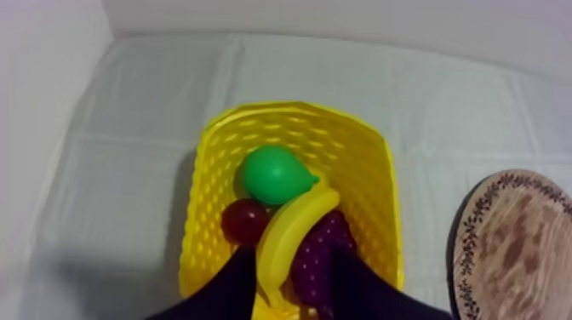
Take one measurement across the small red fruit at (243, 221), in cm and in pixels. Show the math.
True size ≈ 5.0 cm
Edges: (233, 241), (254, 201)
Size in pixels = sqrt((254 - 233)^2 + (241 - 201)^2) = 45 px
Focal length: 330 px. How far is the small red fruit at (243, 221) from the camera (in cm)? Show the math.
Depth = focal length * true size / size in pixels = 330 * 5.0 / 45 = 36.7 cm
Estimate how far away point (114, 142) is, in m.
0.45
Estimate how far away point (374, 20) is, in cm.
52.4
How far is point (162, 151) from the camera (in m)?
0.44
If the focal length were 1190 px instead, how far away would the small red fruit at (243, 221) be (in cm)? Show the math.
Depth = focal length * true size / size in pixels = 1190 * 5.0 / 45 = 132.2 cm
